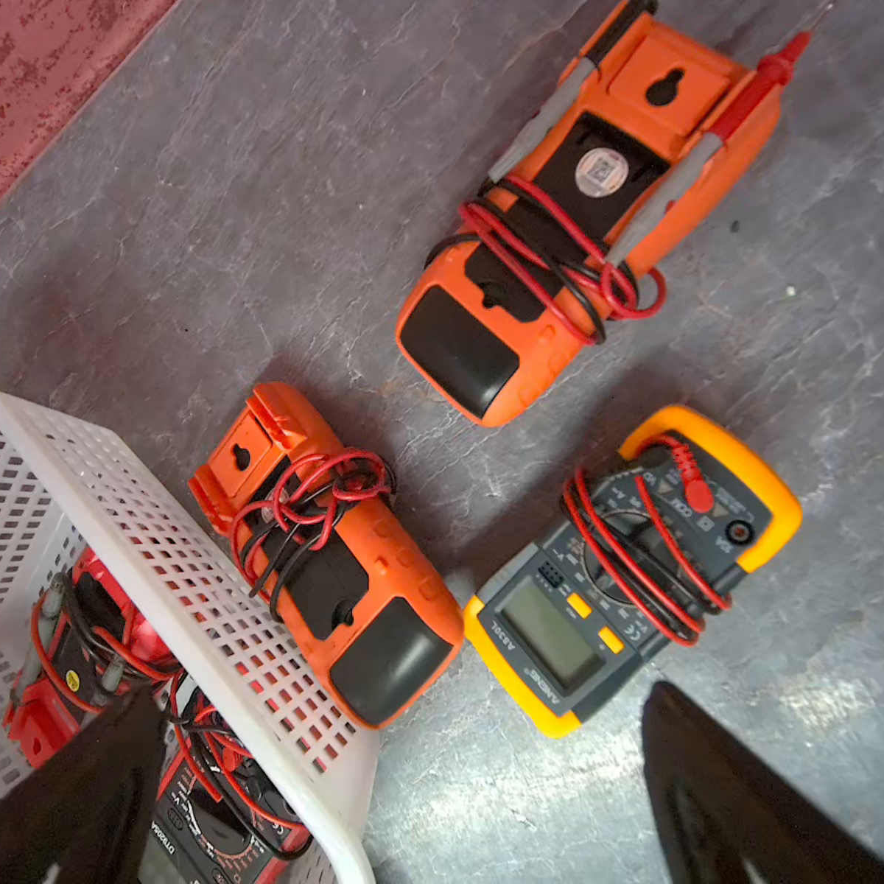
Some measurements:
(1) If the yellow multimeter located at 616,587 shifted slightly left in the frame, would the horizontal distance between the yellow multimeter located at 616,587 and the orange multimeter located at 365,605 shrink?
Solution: Yes.
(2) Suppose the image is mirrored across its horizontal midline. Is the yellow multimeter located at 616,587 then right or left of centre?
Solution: Right.
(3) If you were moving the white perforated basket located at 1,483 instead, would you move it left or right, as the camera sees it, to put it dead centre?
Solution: Right.
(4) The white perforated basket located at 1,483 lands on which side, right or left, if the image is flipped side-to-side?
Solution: Right.
